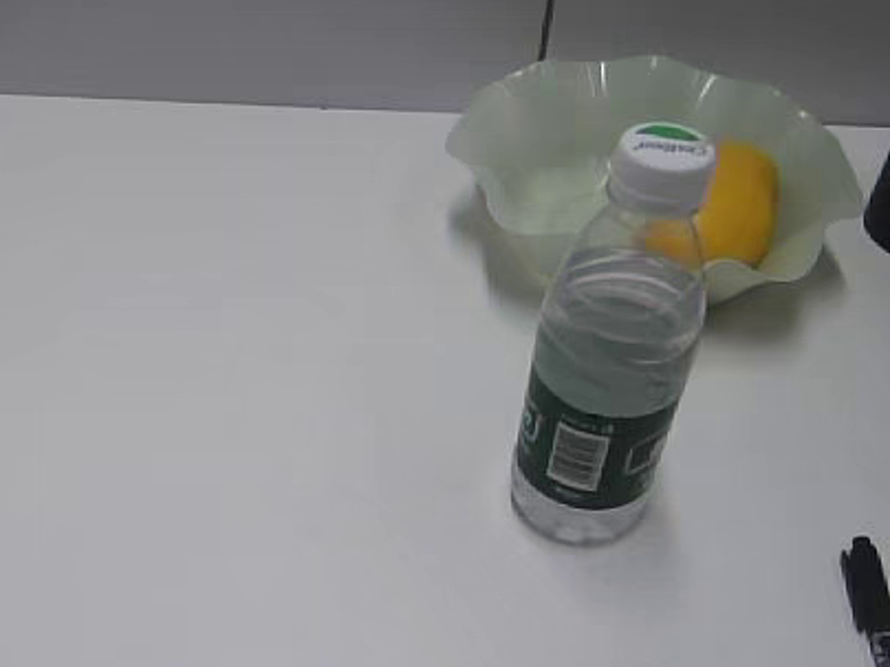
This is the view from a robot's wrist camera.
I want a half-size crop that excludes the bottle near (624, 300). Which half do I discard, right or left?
Right.
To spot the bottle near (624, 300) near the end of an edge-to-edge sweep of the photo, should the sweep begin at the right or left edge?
Left.
